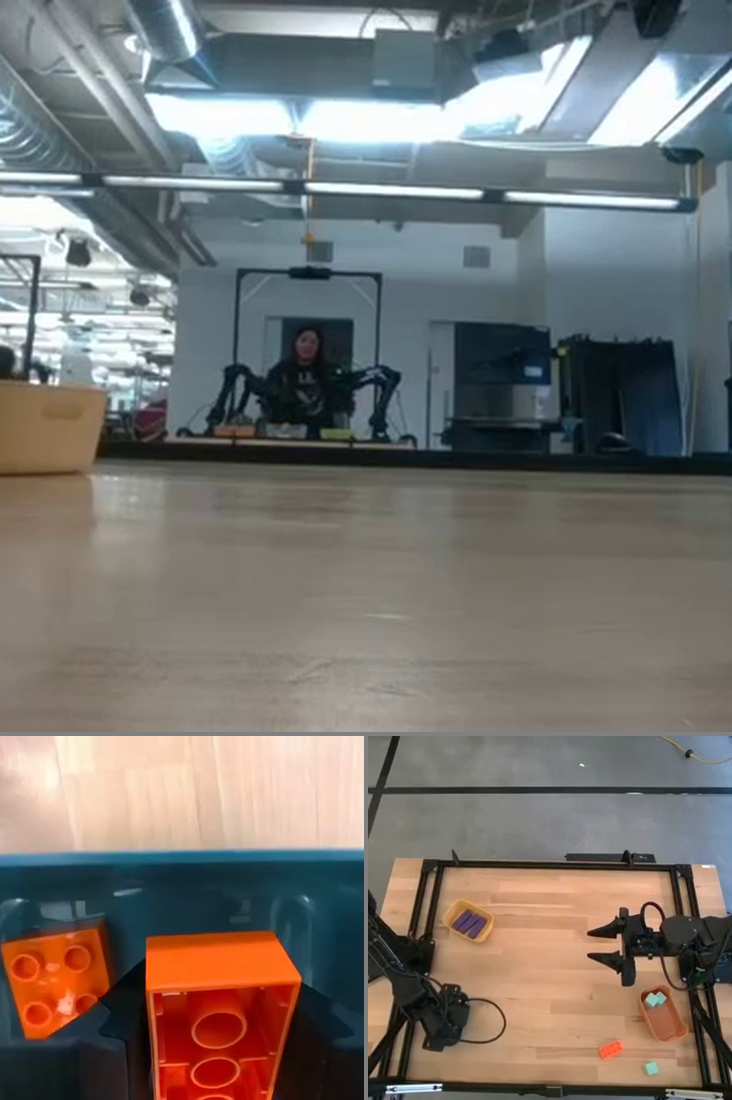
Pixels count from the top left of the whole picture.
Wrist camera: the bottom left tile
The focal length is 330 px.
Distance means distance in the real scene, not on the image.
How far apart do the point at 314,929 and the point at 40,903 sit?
0.379 ft

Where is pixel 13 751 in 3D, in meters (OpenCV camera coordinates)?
(-0.062, -0.062, 0.119)

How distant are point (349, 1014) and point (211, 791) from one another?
4.05 inches

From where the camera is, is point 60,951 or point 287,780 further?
point 287,780

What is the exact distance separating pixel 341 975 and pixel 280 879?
0.160ft

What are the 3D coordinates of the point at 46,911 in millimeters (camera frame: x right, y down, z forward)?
(-54, -3, 128)

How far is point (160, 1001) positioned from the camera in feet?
0.229

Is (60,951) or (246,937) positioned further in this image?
(60,951)

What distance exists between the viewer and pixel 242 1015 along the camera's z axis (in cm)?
7.2

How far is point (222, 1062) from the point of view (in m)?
0.080

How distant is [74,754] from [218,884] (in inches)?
2.94

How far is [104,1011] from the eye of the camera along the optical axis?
6.9 centimetres

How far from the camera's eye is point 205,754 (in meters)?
0.135

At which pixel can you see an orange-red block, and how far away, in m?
(221, 1019), 0.076 m

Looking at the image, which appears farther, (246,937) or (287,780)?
(287,780)

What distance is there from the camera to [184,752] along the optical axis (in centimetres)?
13.3

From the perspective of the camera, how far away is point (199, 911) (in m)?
0.137

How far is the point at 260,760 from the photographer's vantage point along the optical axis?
0.141 meters
